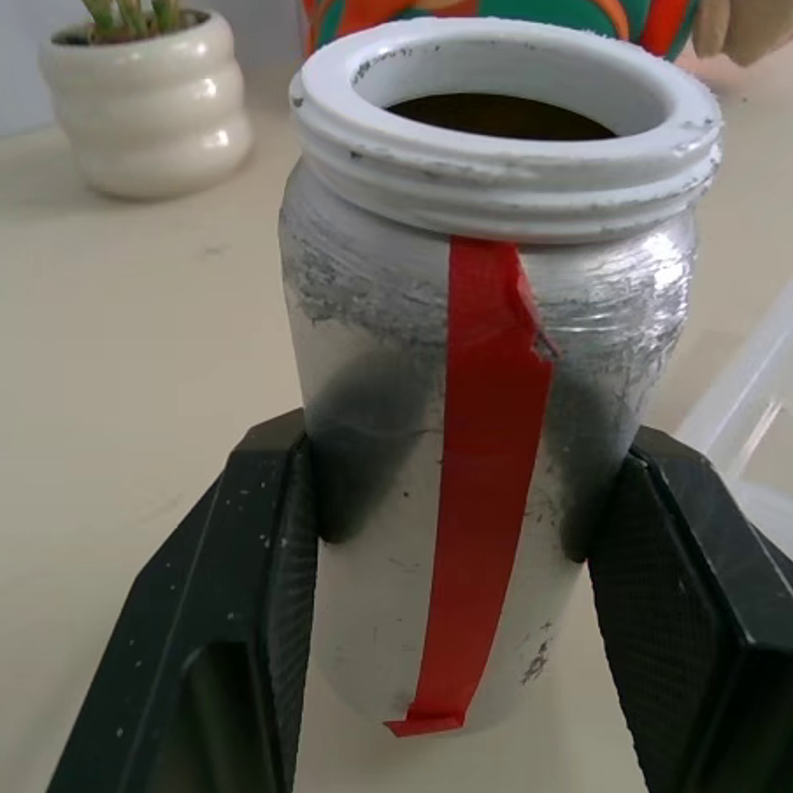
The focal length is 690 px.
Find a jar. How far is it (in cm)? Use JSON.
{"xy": [490, 283], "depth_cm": 6.1}
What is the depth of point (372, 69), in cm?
7.4
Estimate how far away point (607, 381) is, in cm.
6.7
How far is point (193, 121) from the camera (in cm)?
36.5
